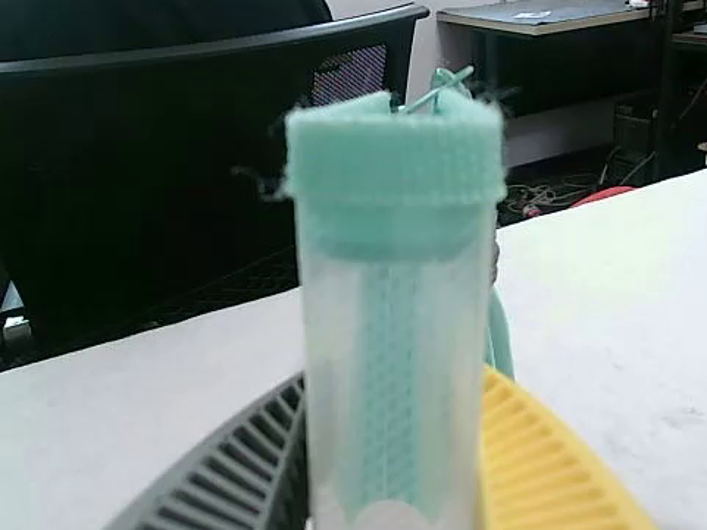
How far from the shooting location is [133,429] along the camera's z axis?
0.420 meters

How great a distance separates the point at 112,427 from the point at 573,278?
0.350m

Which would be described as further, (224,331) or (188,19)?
(188,19)

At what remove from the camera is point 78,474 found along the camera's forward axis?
38.9 centimetres

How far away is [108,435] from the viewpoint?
0.419 meters

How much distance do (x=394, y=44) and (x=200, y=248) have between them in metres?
0.299

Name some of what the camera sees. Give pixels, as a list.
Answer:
- pouch (400, 273)

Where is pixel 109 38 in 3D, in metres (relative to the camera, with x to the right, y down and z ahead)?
(-0.267, -0.248, 0.737)

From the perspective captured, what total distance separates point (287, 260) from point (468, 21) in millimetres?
1847

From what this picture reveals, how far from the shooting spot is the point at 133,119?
23.18 inches

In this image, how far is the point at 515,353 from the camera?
0.438m

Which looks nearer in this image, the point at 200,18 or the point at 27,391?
the point at 27,391

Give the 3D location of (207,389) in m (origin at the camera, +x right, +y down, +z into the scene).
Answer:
(-0.097, 0.083, 0.447)

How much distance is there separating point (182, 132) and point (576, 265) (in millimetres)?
370

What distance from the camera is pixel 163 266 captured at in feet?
2.345

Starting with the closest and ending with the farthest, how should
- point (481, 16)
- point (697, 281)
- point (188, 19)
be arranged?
point (697, 281) → point (188, 19) → point (481, 16)

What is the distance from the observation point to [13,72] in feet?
1.733

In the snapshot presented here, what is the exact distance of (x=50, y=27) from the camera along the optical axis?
28.11 inches
